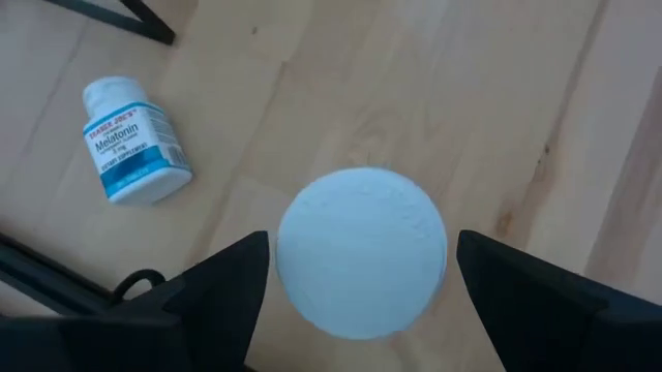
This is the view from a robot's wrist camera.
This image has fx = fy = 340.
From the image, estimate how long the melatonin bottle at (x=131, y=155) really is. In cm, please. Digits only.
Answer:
9.2
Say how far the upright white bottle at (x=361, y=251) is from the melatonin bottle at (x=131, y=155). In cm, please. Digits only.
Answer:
19.0
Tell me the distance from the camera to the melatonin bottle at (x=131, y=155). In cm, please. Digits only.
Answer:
22.0
